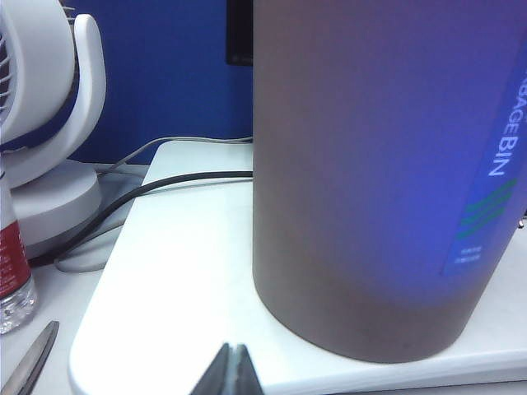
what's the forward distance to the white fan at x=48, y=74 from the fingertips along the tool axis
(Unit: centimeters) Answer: Approx. 27.7 cm
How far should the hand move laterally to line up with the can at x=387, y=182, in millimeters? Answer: Right by 62 mm
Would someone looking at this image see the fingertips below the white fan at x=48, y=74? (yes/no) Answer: Yes
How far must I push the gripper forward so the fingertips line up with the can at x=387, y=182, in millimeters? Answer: Approx. 90 mm
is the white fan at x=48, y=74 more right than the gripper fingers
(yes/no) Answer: No
